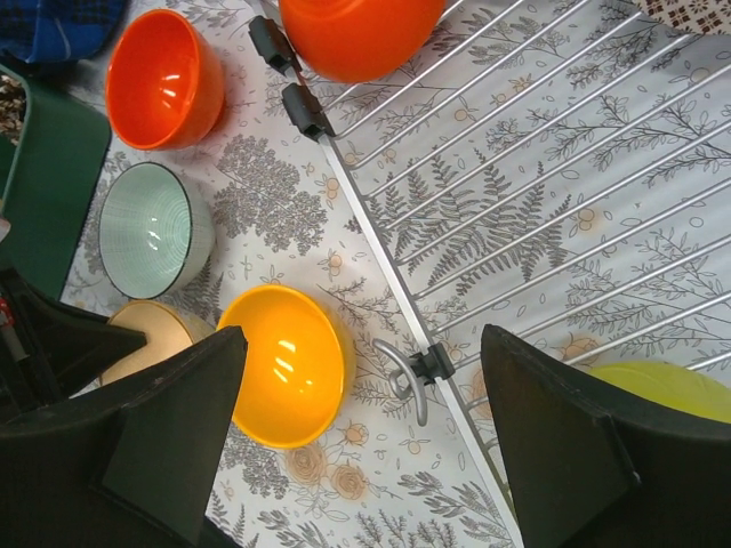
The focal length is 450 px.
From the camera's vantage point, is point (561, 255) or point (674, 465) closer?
point (674, 465)

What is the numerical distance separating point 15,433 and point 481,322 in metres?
0.270

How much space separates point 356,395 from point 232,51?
315 millimetres

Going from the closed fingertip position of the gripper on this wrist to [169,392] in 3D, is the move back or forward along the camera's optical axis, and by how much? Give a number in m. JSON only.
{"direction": "back", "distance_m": 0.056}

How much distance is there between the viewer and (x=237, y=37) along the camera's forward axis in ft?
1.286

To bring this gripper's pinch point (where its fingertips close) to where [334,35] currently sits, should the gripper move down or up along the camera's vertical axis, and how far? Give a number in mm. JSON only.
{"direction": "up", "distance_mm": 159}

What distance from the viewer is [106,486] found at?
0.071 metres

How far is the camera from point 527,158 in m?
0.287

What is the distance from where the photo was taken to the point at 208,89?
0.346 m

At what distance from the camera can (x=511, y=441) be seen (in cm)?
11.8

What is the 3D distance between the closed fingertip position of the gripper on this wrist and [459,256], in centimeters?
17.4

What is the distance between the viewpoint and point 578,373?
0.331 feet

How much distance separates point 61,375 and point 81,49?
1.043 feet

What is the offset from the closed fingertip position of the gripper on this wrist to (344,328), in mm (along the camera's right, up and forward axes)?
(-13, -14, 154)

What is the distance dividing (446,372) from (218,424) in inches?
5.69

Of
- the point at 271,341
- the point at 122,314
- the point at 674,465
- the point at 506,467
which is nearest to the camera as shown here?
the point at 674,465

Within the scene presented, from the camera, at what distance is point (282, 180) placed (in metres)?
0.371

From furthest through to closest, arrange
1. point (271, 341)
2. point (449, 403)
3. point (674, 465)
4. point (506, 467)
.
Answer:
point (271, 341), point (449, 403), point (506, 467), point (674, 465)

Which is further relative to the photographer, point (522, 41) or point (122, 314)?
point (122, 314)

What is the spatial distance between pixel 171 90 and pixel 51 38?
0.137 meters

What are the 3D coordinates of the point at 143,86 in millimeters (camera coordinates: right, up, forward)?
(-195, 169, 390)

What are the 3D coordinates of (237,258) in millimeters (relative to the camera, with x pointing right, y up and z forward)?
(-113, 18, 393)

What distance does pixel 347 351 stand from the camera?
29.6 centimetres

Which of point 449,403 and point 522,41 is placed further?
point 522,41

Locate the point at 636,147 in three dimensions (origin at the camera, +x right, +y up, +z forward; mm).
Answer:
(158, 77, 260)

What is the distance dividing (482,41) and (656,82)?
0.109 m

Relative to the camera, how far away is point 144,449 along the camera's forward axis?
0.082 m
